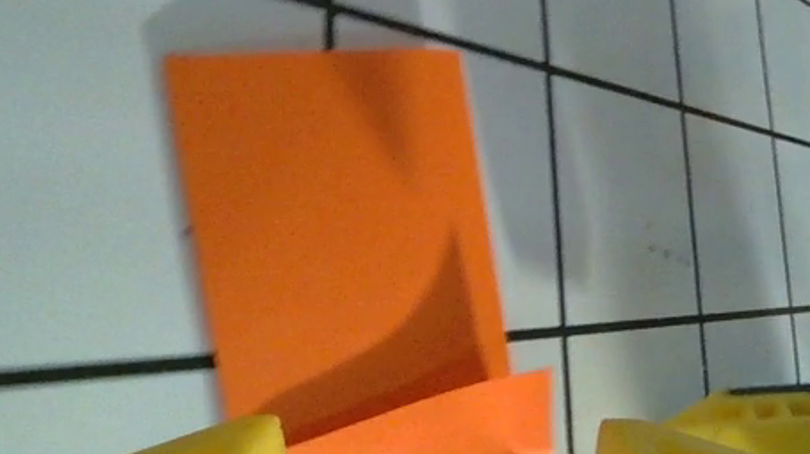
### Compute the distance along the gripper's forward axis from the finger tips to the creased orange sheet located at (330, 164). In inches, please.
About 4 inches.

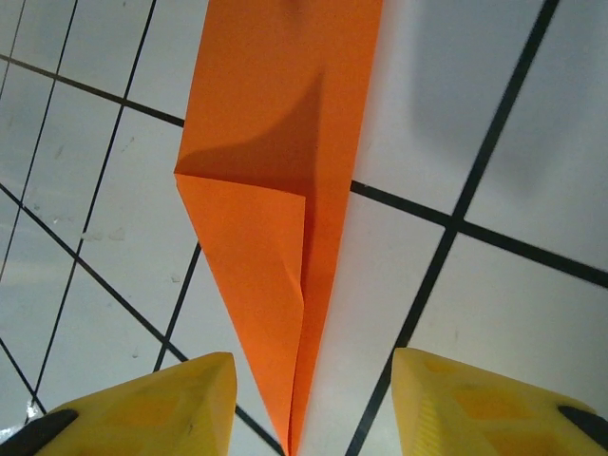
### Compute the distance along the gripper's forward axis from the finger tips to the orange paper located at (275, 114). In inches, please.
About 4 inches.

